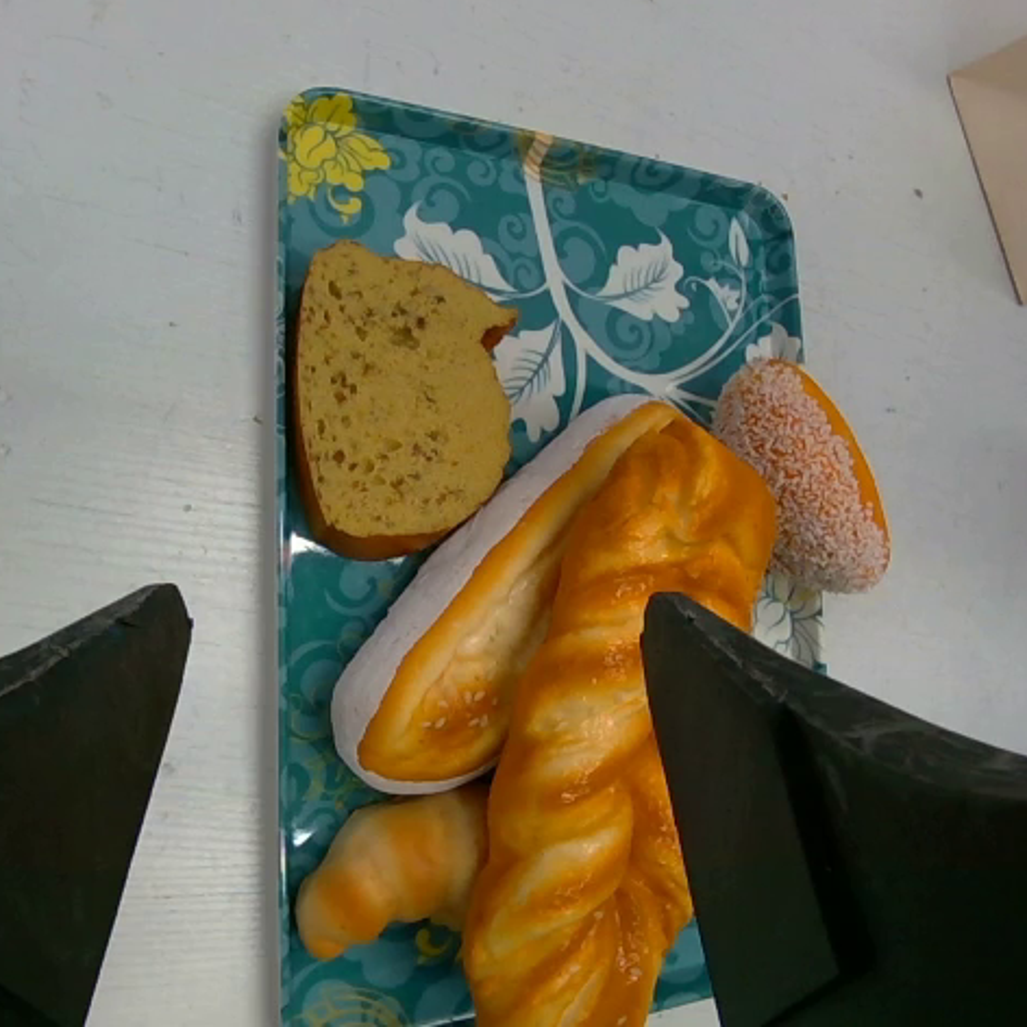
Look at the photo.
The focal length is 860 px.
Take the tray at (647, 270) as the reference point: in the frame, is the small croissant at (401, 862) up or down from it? down
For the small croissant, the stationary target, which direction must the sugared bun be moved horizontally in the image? left
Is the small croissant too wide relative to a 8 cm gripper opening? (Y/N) N.
